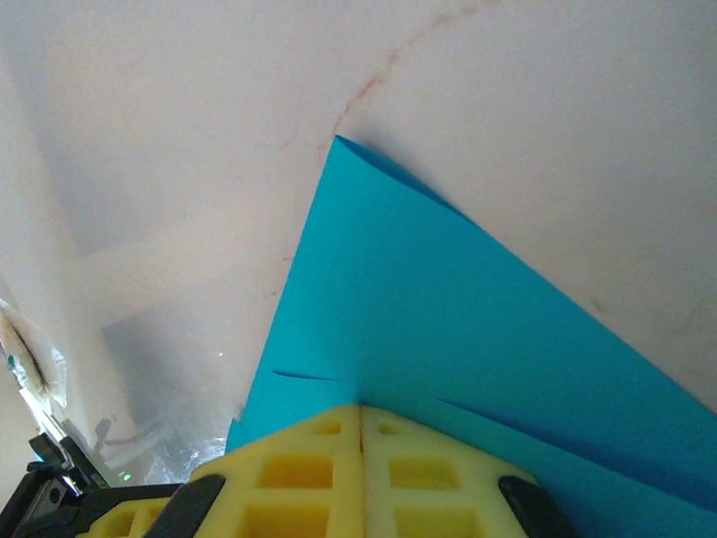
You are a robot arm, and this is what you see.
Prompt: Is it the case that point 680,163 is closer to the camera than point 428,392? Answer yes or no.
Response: Yes

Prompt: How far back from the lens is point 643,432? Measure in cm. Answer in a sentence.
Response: The depth is 5.5 cm.

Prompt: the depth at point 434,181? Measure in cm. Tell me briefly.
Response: Close to 6.1 cm.

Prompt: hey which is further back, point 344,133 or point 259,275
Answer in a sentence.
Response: It's point 259,275.

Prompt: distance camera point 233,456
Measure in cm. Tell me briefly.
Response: Around 6.9 cm.

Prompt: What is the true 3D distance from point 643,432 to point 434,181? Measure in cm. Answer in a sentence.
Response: It comes to 4.2 cm.

